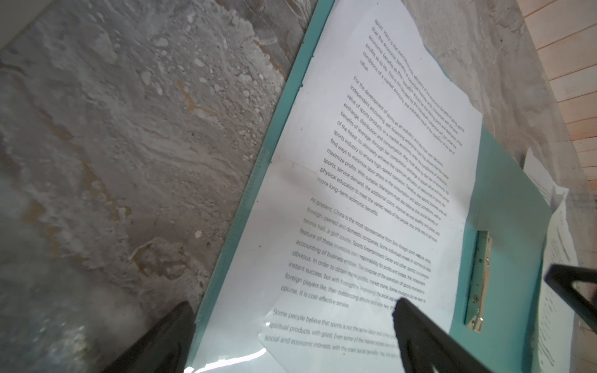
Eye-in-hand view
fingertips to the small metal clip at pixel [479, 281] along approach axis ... 9cm
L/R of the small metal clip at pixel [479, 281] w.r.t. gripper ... Right
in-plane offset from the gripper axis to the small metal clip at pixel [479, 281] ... Right: 20cm, down: 9cm
